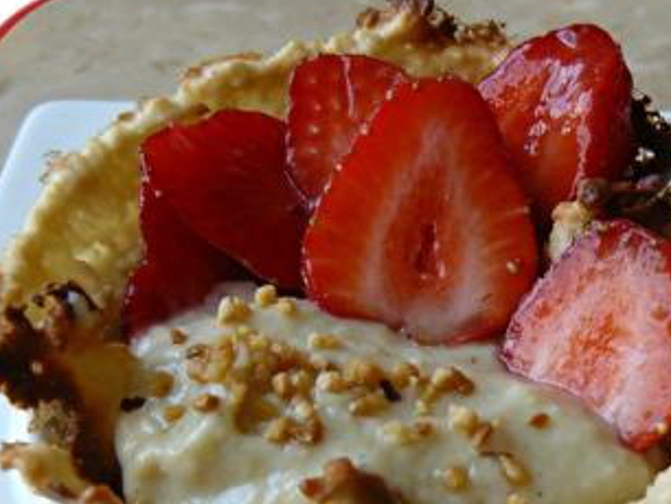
Would a ruler show the strawberry slice seen at (424, 220) as wider than 70 millimetres? (Y/N)
Answer: N
